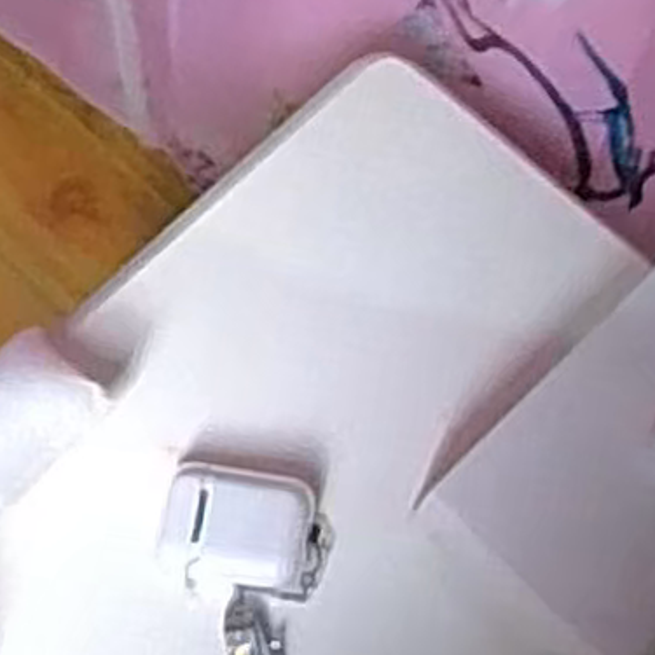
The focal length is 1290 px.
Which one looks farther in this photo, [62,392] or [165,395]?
[165,395]

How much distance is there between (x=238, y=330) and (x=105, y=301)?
0.191 feet

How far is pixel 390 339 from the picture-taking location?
566 millimetres

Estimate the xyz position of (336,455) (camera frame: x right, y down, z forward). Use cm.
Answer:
(0.4, 5.4, 54.1)

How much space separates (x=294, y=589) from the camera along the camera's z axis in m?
0.510

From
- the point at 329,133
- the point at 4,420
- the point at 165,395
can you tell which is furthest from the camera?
the point at 329,133

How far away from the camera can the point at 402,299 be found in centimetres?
57.4

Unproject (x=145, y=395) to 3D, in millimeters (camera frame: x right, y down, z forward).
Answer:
(-76, 29, 539)

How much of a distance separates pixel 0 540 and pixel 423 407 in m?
0.185

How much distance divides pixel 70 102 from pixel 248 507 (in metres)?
0.702

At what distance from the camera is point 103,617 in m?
0.516

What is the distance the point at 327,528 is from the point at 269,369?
0.249 ft

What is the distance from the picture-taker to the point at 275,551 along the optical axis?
1.628ft

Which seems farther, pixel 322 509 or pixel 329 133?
pixel 329 133

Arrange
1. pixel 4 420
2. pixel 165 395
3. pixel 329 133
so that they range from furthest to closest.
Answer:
pixel 329 133
pixel 165 395
pixel 4 420

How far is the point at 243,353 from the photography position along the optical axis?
0.557 metres

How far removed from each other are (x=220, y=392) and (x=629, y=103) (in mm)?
231

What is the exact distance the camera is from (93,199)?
1.089 m

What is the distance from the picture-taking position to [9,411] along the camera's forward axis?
481 millimetres

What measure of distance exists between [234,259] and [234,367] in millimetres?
50

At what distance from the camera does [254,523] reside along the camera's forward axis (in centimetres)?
50.0

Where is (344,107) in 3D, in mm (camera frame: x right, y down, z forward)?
(8, -101, 601)

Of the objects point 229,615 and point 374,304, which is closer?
point 229,615
